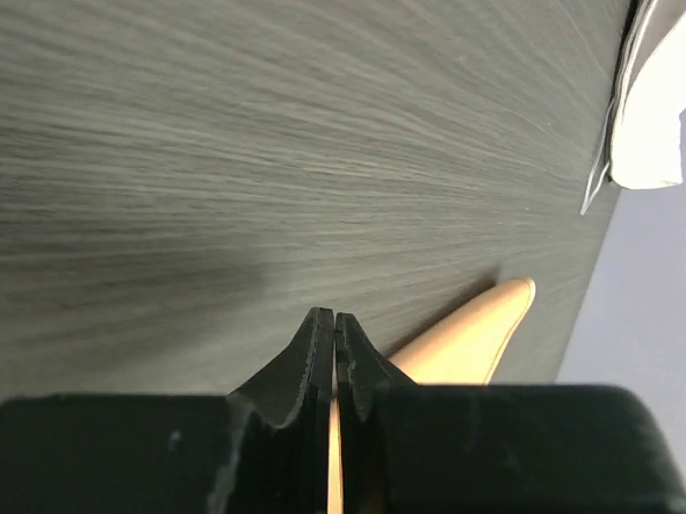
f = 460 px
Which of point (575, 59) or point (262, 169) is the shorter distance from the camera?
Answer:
point (262, 169)
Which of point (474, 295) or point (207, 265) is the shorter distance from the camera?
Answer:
point (207, 265)
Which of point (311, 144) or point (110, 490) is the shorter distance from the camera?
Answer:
point (110, 490)
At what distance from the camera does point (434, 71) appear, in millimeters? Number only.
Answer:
199
